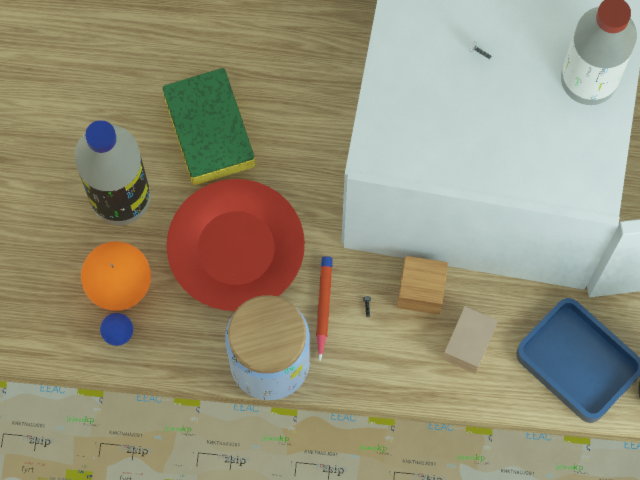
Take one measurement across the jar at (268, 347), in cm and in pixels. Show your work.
Actual size ≈ 8.4 cm
Opposite edges: (226, 347), (309, 347)
Size in the image = 309 - 226 = 83 px
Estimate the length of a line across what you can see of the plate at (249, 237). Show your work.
Actual size ≈ 14.9 cm
Opposite edges: (169, 264), (300, 221)
Size in the image = √((300 - 169)² + (264 - 221)²) = 138 px
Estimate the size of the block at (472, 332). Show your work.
Actual size ≈ 6.0 cm
Opposite edges: (458, 366), (481, 314)
Size in the image = √((481 - 458)² + (366 - 314)²) = 57 px
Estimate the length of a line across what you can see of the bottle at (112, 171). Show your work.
Actual size ≈ 6.6 cm
Opposite edges: (82, 182), (142, 162)
Size in the image = √((142 - 82)² + (182 - 162)²) = 63 px
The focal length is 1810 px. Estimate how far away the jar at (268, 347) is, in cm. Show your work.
Depth = focal length · actual size / size in the image = 1810 · 8.4 / 83 = 183.2 cm
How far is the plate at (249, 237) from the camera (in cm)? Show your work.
Depth = focal length · actual size / size in the image = 1810 · 14.9 / 138 = 195.4 cm
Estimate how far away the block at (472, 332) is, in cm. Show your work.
Depth = focal length · actual size / size in the image = 1810 · 6.0 / 57 = 190.5 cm
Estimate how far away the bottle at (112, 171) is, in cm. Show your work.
Depth = focal length · actual size / size in the image = 1810 · 6.6 / 63 = 189.6 cm
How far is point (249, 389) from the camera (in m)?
1.881
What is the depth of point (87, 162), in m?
1.829
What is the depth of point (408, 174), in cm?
174.8
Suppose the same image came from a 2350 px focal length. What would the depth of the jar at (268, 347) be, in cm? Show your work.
Depth = focal length · actual size / size in the image = 2350 · 8.4 / 83 = 237.8 cm
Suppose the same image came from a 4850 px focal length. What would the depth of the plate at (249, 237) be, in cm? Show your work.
Depth = focal length · actual size / size in the image = 4850 · 14.9 / 138 = 523.7 cm
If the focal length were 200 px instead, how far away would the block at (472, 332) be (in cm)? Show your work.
Depth = focal length · actual size / size in the image = 200 · 6.0 / 57 = 21.1 cm
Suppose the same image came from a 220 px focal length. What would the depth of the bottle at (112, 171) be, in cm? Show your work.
Depth = focal length · actual size / size in the image = 220 · 6.6 / 63 = 23.0 cm
